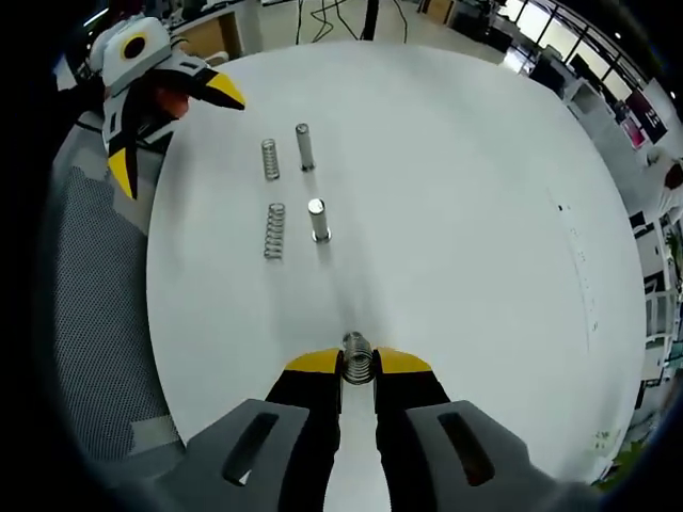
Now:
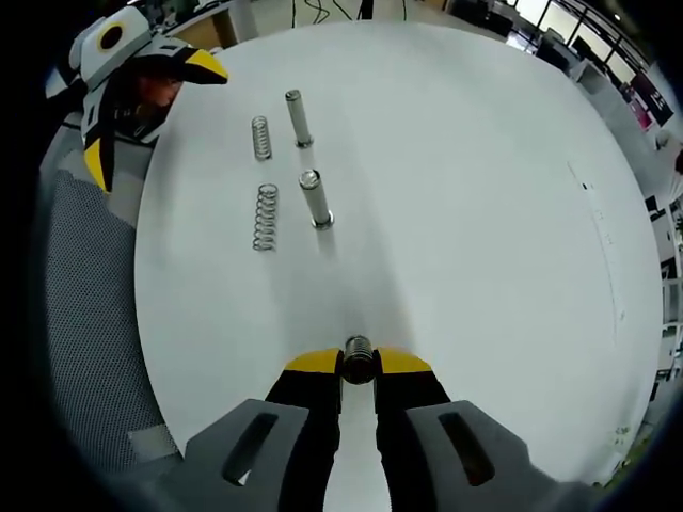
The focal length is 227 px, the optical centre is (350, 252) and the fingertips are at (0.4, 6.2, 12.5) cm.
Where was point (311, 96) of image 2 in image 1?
[314, 121]
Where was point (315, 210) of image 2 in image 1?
[316, 227]
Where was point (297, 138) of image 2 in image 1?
[302, 162]
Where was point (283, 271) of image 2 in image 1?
[287, 279]
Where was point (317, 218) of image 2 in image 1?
[318, 233]
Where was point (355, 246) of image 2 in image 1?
[352, 259]
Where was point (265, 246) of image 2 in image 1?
[274, 255]
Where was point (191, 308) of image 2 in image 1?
[203, 307]
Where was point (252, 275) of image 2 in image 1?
[258, 282]
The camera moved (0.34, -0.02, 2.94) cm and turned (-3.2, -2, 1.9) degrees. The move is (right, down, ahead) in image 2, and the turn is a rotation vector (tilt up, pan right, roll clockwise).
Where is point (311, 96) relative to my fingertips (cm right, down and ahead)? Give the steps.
In image 1: (314, 121)
Lens distortion: too large to triangulate
Depth ≈ 21.0 cm
Right of the camera ≈ -4.4 cm
Down from the camera ≈ -17.7 cm
From the fingertips = (right, down, depth) - fingertips = (-4.4, -17.7, 21.0) - (0.4, 6.2, 12.5) = (-4.8, -23.9, 8.5) cm
Between the fingers? no
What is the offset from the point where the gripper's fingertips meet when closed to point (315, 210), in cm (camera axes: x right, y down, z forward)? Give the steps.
In image 1: (316, 227)
Lens distortion: small
Corrected for the turn = (316, 227) rotated by (3.2, 2, -1.9) degrees = (323, 215)
Disparity in x = 323 - 315 = 8 px, too small to triangulate
Depth ≈ 14.3 cm
Right of the camera = (x - centre x) × depth / focal length = (315 - 350) × 14.3 / 227 = -2.2 cm
Down from the camera = (y - centre y) × depth / focal length = (210 - 252) × 14.3 / 227 = -2.6 cm
From the fingertips = (right, down, depth) - fingertips = (-2.2, -2.6, 14.3) - (0.4, 6.2, 12.5) = (-2.6, -8.8, 1.8) cm
Between the fingers? no
